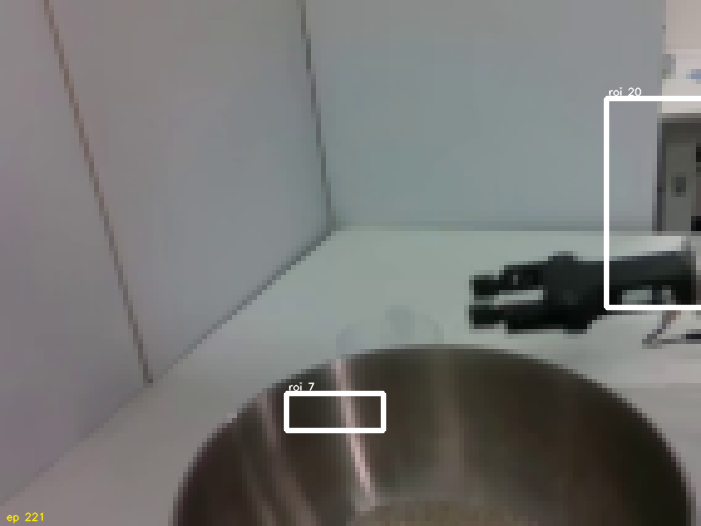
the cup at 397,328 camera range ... 62cm.
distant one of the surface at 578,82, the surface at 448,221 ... The surface at 448,221.
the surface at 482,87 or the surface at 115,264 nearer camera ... The surface at 115,264.
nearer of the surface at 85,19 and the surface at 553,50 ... The surface at 85,19.
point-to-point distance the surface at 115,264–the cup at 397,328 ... 25cm.
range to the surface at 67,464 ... 49cm.
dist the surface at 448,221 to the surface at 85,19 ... 49cm.
